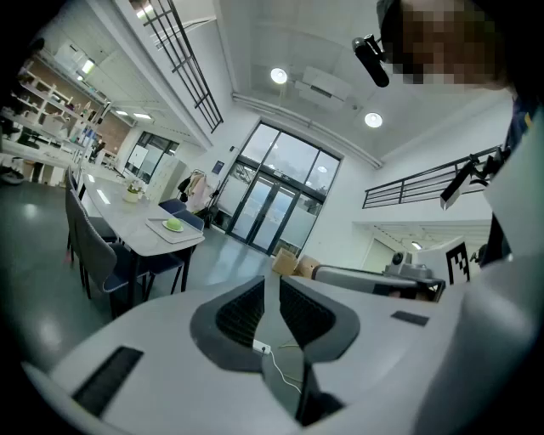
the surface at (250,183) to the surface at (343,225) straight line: 3.64 m
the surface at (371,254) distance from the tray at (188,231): 5.75 m
